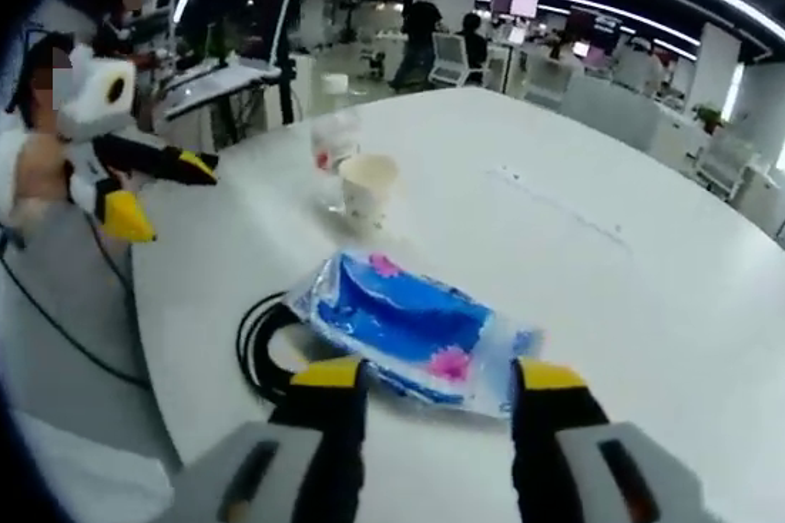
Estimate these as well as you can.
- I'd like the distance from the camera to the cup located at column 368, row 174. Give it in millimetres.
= 324
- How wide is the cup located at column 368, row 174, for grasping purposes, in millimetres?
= 52
